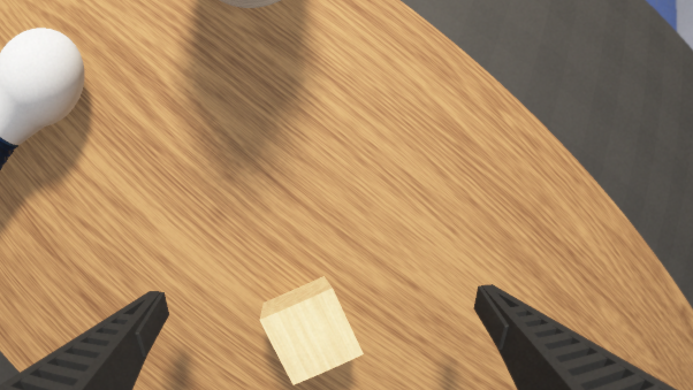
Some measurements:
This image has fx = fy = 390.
Measured left/right from the fingertips, the bulb sits 116 mm to the left.
From the fingertips, the nearer of the cube and pixel [264, 218] is the cube.
In gripper coordinates, the vertical delta from the gripper's pointing axis to the bulb is 69 mm up.
The along-axis distance from the fingertips to the bulb works out to 18 mm.
